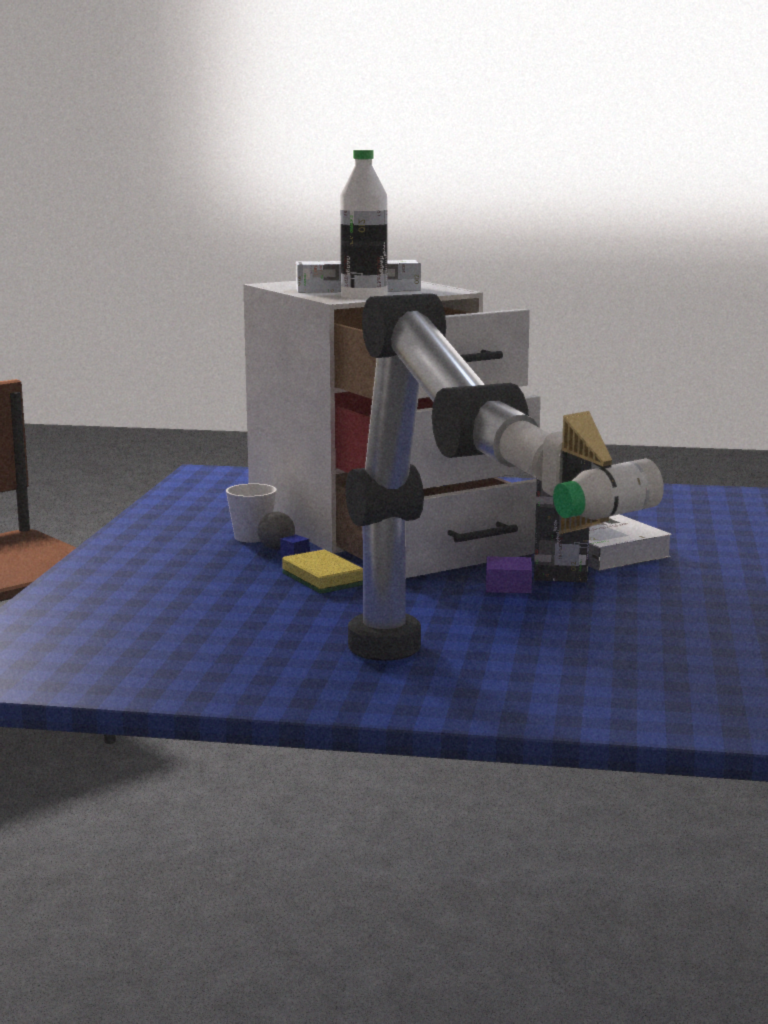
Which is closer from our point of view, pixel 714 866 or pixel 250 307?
pixel 250 307

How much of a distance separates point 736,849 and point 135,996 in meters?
1.29

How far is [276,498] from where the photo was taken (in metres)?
2.31

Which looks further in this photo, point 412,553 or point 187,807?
point 187,807

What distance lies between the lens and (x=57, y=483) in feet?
19.82

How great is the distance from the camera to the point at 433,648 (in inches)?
70.37

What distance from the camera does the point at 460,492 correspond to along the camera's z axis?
6.704 feet

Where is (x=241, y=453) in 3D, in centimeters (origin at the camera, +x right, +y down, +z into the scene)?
(-64.3, -26.4, 655.8)

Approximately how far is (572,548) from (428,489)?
399 millimetres

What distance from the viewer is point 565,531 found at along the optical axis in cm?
129.7

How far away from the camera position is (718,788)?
10.945 feet

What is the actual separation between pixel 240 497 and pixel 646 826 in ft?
4.70

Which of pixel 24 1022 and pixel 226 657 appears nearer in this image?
pixel 226 657

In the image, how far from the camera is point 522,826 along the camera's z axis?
10.373 feet

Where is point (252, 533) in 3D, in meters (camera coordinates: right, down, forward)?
(-0.201, 0.033, 2.216)

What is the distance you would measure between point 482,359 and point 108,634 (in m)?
0.64

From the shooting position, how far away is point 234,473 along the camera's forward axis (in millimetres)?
2639
